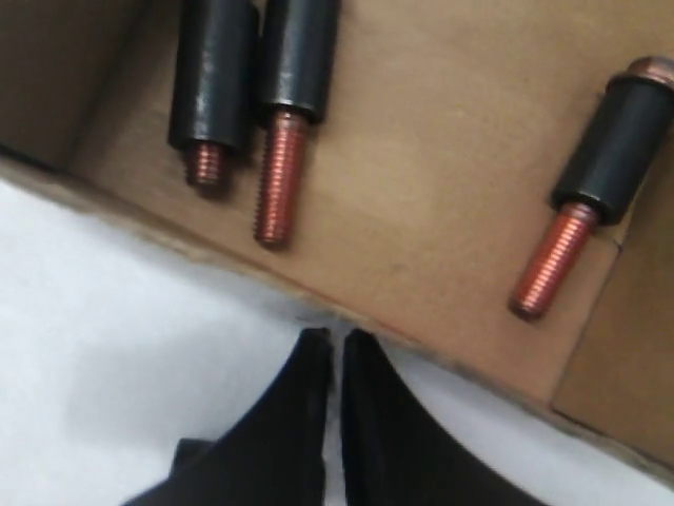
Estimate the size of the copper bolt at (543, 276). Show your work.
Actual size ≈ 3.4 cm
Edges: (520, 317), (585, 205)
Apparent size = √((585 - 520)² + (317 - 205)²) = 129 px
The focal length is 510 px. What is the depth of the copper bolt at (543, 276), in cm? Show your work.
Depth = focal length × actual size / apparent size = 510 × 3.4 / 129 = 13.4 cm
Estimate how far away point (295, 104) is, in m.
0.118
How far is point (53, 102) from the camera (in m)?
0.102
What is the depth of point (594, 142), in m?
0.137
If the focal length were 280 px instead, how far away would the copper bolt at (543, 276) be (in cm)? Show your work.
Depth = focal length × actual size / apparent size = 280 × 3.4 / 129 = 7.4 cm
